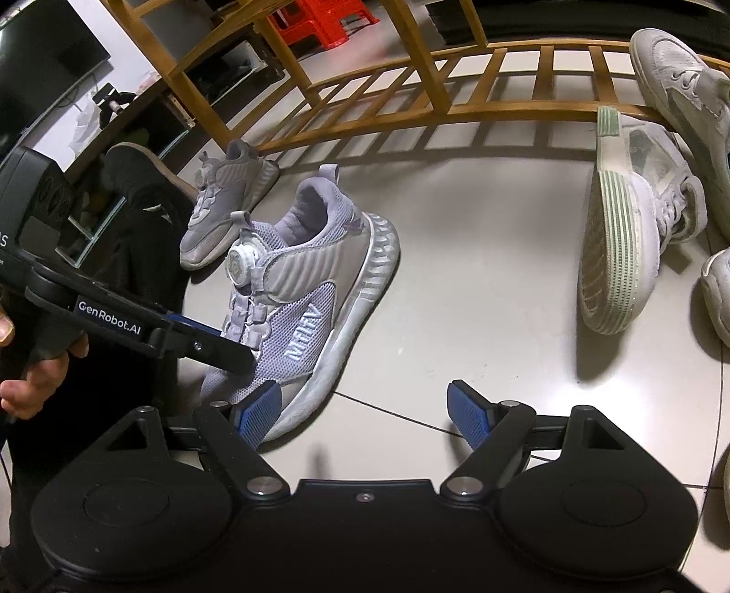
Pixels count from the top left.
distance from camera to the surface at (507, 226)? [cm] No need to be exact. 25
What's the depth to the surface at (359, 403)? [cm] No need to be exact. 22
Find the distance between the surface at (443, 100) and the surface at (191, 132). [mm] 1012
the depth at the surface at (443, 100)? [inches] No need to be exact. 11
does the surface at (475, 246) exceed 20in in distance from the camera no
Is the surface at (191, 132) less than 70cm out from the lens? no
